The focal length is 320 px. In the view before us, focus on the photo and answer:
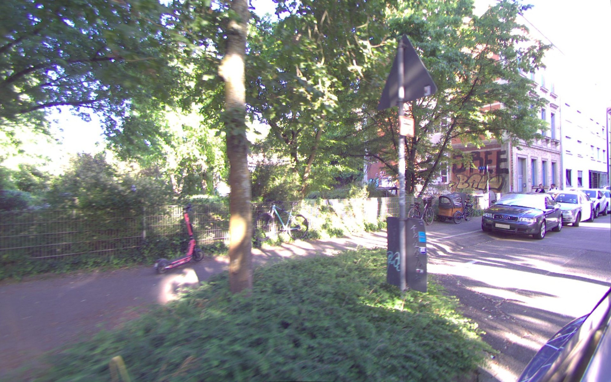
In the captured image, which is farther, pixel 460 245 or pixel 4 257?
pixel 460 245

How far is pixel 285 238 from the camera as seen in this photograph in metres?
8.74

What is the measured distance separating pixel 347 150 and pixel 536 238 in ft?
25.0

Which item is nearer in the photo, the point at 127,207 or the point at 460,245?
the point at 127,207

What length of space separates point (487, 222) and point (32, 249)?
484 inches

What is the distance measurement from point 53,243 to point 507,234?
12661mm

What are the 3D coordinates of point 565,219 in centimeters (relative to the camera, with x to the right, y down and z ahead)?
(1007, 118, 1204)

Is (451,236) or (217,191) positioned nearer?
(451,236)

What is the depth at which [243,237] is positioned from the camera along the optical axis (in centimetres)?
807

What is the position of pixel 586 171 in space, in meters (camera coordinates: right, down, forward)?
(27.10, -1.49, 30.07)

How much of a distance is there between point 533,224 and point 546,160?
57.3 feet

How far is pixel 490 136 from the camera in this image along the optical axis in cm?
1753

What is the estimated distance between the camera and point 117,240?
6.64 meters

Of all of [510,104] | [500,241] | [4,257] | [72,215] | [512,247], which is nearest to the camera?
[4,257]

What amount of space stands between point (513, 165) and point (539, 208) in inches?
404

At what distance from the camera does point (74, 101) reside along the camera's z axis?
1326 centimetres

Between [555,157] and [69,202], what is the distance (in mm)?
29757

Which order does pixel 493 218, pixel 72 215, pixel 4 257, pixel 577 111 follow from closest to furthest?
pixel 4 257, pixel 72 215, pixel 493 218, pixel 577 111

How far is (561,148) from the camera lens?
24.6 metres

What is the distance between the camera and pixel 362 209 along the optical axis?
37.7 ft

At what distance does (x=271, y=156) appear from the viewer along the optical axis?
10.4 meters

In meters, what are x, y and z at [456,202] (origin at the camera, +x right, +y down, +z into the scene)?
(6.49, 0.61, 13.20)

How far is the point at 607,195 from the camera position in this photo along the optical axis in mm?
17648
